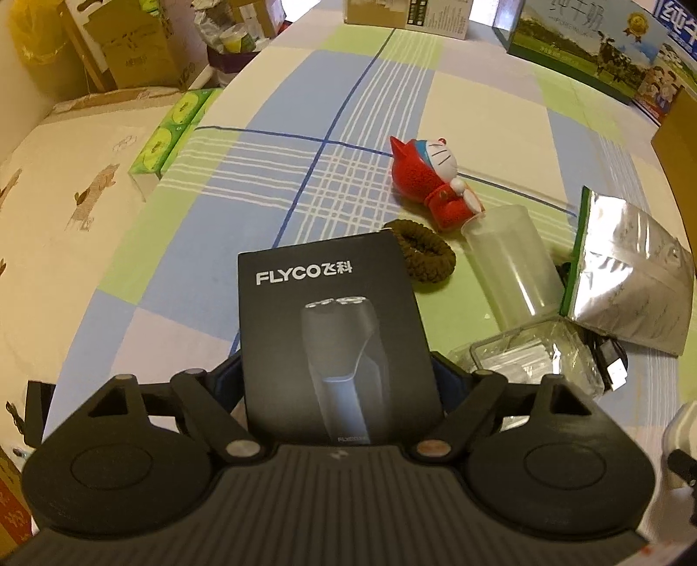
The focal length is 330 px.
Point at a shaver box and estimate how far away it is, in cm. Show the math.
Pixel: (337, 362)
Edges: (242, 362), (423, 332)
Span in the image = sqrt((423 - 242)^2 + (362 - 332)^2) = 183 px
True span: about 7.5 cm
Distance from the camera = focal length * true span / span in the image = 330 * 7.5 / 183 = 13.5 cm
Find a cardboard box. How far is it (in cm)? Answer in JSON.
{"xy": [446, 18], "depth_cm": 34.1}
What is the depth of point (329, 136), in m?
0.256
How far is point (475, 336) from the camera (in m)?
0.182
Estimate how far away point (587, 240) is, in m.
0.150
